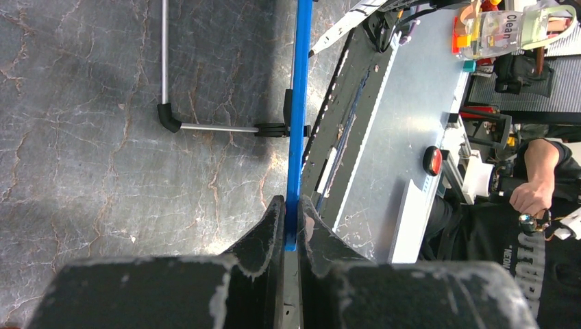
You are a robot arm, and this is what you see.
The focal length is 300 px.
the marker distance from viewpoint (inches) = 7
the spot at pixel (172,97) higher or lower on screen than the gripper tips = higher
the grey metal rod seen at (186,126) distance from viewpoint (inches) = 10
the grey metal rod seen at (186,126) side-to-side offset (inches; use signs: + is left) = 4
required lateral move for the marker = right
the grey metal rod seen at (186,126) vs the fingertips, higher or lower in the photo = higher
